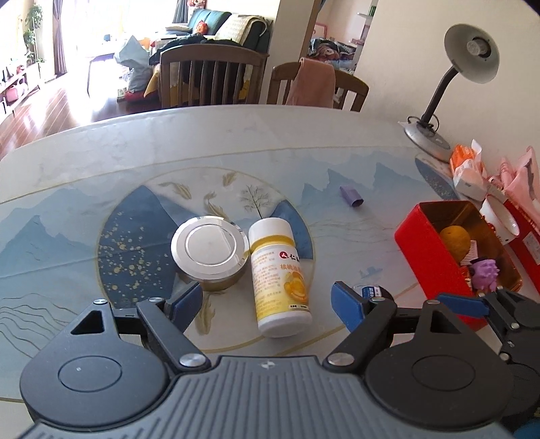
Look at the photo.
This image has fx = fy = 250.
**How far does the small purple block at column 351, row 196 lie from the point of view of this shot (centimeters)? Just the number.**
34.2

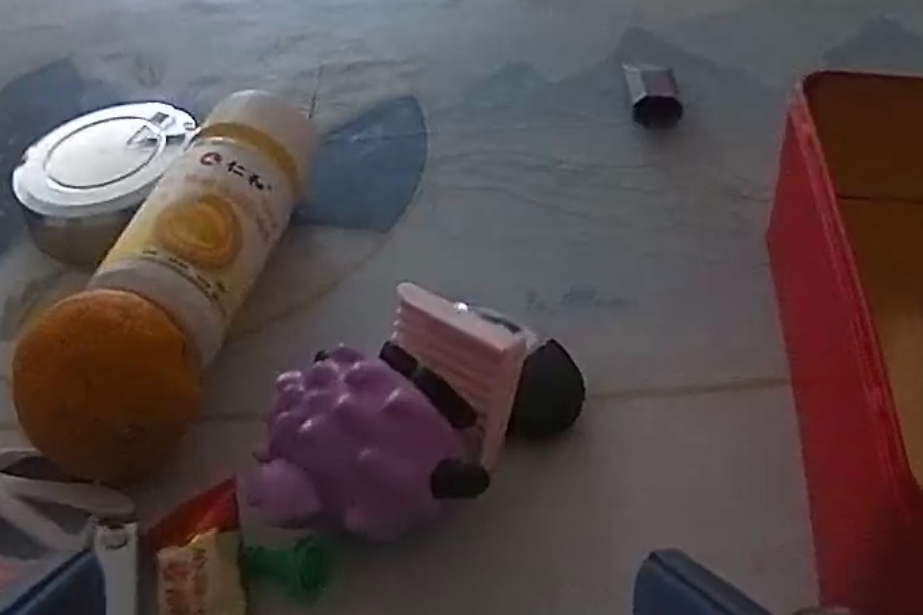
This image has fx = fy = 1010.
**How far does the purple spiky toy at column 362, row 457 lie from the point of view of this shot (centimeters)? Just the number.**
23.6

